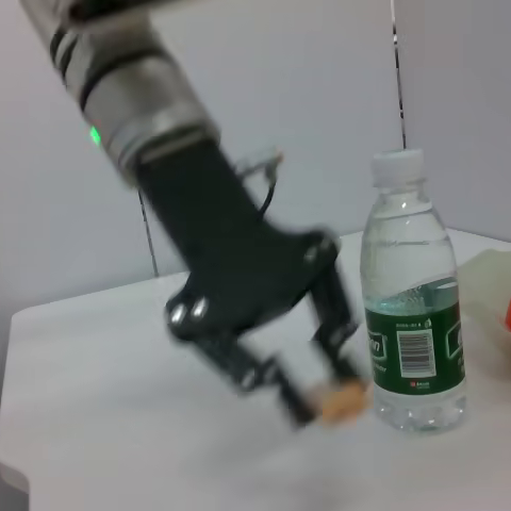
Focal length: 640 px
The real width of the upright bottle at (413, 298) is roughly 6 cm.
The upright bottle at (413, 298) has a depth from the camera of 39 cm.
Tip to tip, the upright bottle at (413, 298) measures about 18 cm.
